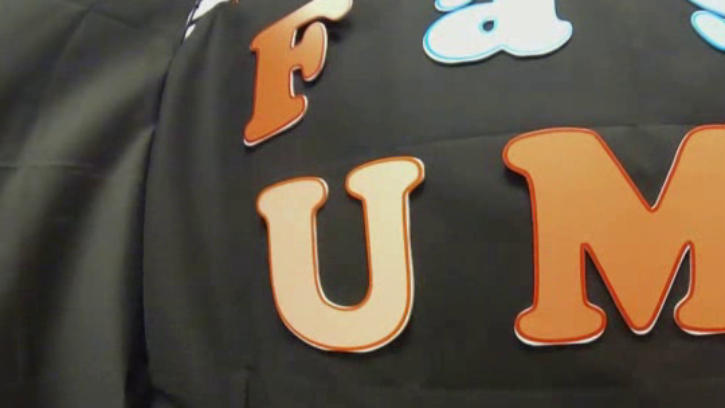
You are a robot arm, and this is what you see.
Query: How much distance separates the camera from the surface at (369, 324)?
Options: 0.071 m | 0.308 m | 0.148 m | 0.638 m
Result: 0.638 m
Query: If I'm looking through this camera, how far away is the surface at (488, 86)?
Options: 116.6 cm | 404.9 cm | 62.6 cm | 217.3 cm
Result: 62.6 cm
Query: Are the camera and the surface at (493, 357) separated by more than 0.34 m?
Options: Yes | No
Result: Yes
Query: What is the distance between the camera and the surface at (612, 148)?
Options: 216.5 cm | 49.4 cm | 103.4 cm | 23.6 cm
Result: 49.4 cm
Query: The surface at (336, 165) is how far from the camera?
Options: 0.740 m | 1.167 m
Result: 0.740 m
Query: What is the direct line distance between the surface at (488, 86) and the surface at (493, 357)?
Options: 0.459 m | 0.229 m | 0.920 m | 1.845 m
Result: 0.459 m
